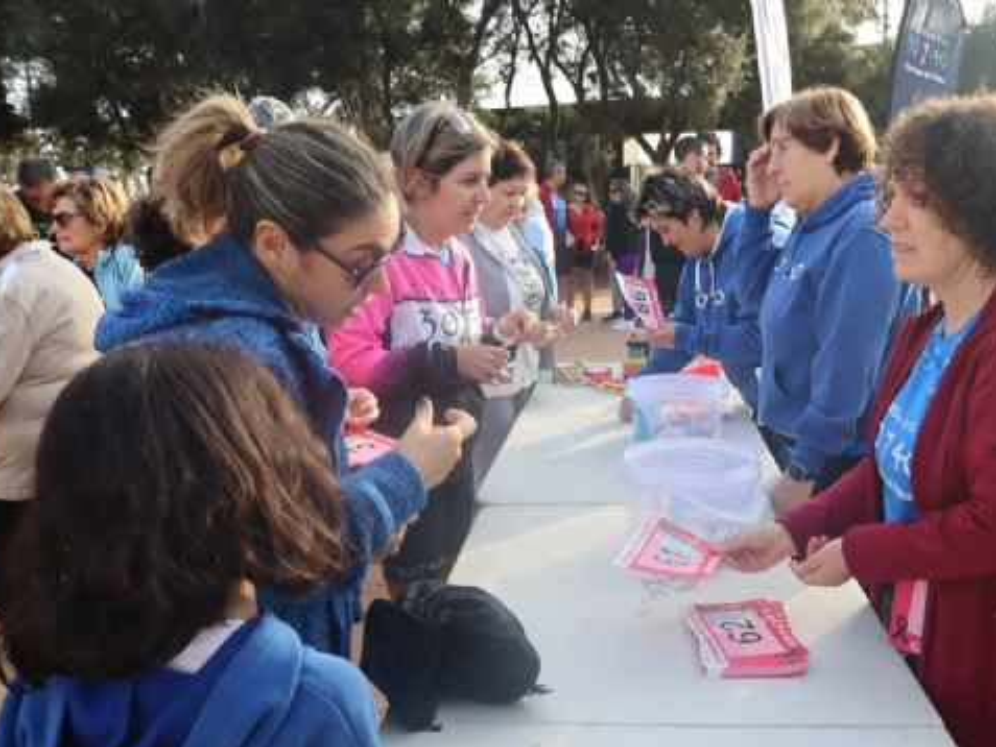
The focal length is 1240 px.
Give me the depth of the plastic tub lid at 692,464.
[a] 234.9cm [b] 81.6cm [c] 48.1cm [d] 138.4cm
a
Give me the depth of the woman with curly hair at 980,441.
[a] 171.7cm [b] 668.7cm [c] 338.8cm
a
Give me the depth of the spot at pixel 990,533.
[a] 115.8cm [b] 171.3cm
b
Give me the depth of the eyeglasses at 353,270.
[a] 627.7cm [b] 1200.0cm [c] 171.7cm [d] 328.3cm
c
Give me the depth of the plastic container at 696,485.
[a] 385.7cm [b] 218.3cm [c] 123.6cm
b
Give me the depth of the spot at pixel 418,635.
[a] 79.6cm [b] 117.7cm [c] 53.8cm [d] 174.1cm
d
